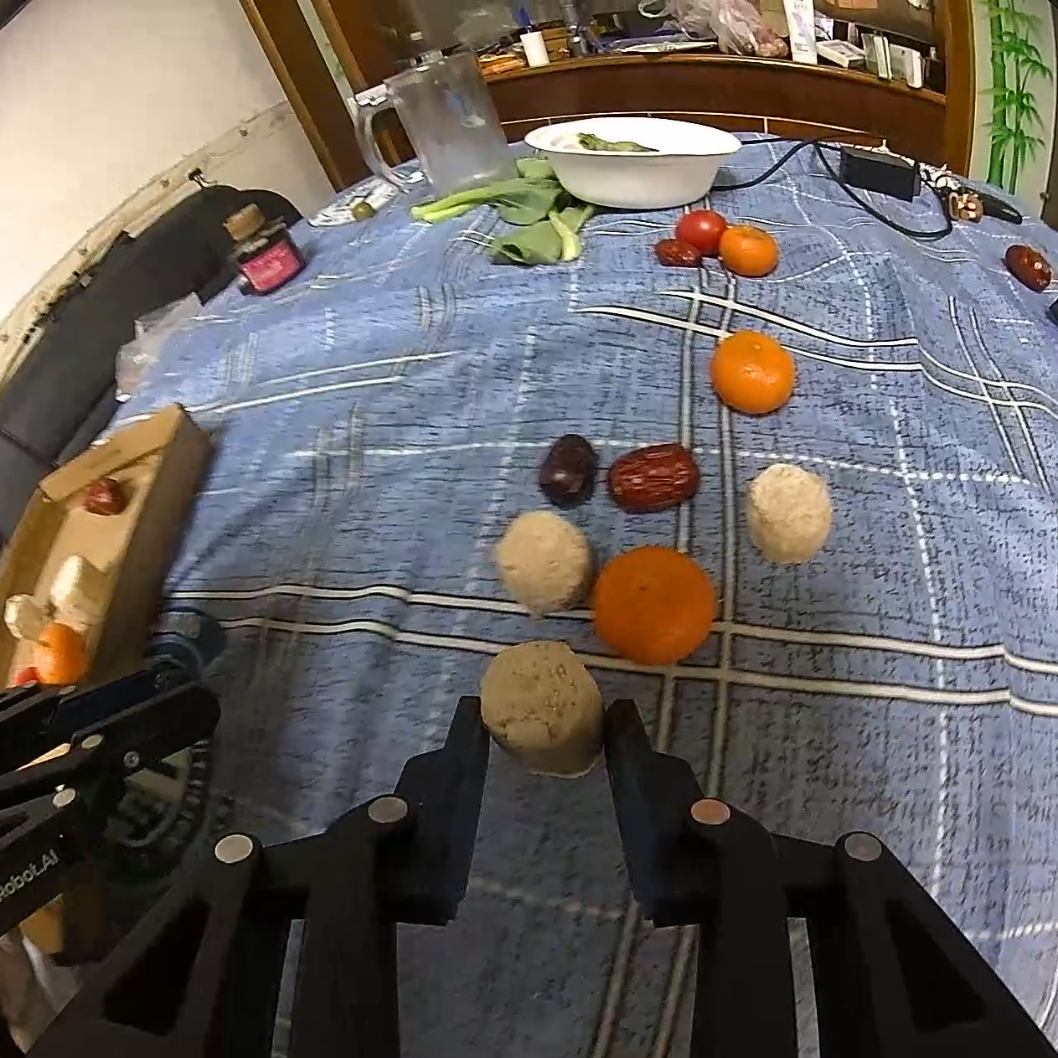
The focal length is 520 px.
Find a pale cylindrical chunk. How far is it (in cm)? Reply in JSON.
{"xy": [543, 717], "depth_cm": 10.5}
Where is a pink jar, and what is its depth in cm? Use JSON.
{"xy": [266, 256], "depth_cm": 35.2}
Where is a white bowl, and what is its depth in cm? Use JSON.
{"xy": [633, 164], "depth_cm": 23.7}
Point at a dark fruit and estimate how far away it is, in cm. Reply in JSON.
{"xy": [568, 480], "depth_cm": 17.1}
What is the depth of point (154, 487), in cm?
21.1
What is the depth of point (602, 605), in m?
0.137
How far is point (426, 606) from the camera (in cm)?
17.3
